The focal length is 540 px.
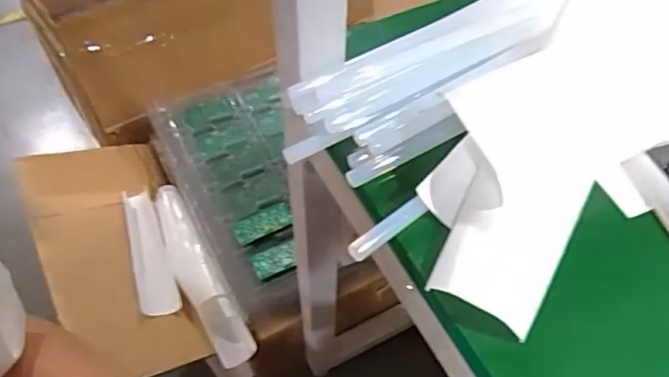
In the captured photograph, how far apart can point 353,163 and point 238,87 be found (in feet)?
2.511

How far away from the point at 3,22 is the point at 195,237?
44.14 inches

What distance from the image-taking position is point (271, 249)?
842 mm

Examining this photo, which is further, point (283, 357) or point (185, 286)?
point (283, 357)

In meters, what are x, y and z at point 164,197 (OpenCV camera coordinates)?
(-0.293, 0.016, 0.939)

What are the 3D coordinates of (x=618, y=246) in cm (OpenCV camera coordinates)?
(23.2, 4.7, 44.4)

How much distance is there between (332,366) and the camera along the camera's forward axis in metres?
1.022

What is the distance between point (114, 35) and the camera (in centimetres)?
95.8

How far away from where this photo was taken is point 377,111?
368 millimetres

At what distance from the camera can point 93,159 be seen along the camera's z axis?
0.987 metres

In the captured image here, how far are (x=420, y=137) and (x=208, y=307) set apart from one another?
56.9 cm

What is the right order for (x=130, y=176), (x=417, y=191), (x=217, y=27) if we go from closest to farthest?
(x=417, y=191) < (x=130, y=176) < (x=217, y=27)

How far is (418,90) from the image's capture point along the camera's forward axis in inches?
14.82

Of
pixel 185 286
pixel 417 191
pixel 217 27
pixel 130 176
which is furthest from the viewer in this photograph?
pixel 217 27

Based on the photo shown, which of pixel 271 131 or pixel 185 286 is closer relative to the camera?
pixel 185 286

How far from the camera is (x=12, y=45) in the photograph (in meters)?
1.645

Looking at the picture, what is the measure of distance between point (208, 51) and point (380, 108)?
919 mm

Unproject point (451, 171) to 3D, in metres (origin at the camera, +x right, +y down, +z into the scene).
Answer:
(0.072, -0.011, 0.336)

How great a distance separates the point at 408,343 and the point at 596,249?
0.633 meters

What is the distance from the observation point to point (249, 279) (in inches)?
32.22

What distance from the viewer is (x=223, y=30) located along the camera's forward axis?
3.776 feet

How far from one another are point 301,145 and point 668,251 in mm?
306

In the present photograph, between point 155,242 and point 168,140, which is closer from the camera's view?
point 155,242
